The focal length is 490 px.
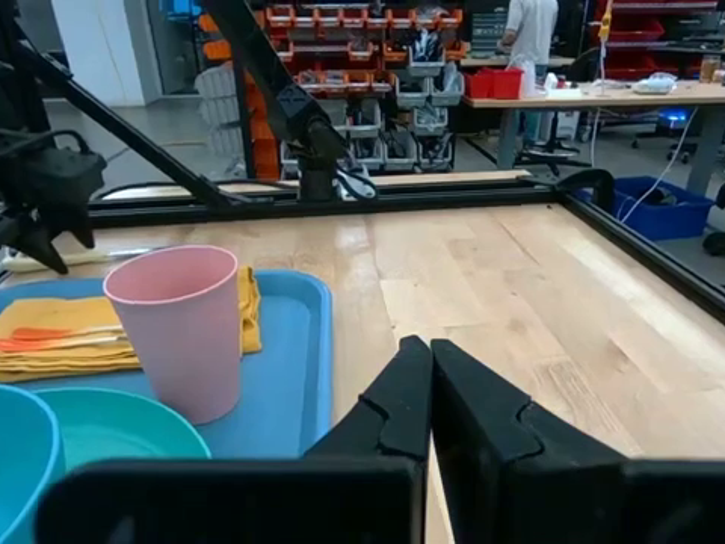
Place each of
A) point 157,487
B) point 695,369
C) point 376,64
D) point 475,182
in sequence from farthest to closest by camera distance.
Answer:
point 376,64 > point 475,182 > point 695,369 > point 157,487

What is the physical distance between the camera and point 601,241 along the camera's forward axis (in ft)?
1.93

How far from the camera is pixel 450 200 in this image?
70.2 centimetres

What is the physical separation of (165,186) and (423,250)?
17.02 inches

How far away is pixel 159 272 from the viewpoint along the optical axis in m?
0.33

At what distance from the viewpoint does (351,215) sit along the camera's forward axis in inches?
27.00

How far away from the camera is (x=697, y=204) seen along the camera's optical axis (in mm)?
2449

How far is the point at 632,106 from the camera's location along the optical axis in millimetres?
2173

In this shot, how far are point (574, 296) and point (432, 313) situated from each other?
0.478ft

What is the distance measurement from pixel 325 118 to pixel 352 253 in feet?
0.65

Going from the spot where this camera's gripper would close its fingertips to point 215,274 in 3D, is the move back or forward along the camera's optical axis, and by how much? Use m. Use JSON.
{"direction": "forward", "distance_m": 0.226}

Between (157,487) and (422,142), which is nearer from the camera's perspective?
(157,487)

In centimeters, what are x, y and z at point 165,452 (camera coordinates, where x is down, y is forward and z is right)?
(10.6, 28.9, -11.6)

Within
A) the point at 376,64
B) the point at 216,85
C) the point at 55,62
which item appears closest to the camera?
the point at 55,62

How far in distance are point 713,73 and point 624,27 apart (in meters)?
1.10

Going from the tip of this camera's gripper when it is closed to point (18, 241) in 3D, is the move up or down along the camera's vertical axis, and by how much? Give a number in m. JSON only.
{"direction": "up", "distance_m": 0.049}

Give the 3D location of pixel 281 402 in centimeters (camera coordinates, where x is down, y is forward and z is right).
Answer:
(9.3, 35.0, -5.7)

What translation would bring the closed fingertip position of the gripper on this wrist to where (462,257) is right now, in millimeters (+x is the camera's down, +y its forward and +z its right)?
(-35, 449, 101)

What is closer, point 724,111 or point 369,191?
point 369,191

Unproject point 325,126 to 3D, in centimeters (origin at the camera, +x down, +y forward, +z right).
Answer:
(-19.4, 65.2, -4.9)

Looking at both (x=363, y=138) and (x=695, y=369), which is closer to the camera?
(x=695, y=369)

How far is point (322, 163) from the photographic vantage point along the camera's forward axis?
0.68 metres

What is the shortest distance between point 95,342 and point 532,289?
15.69 inches

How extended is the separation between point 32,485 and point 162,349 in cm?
9.0

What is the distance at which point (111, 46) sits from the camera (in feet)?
14.63

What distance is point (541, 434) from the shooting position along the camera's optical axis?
6.1 cm

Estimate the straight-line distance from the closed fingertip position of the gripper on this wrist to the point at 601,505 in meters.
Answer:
0.07
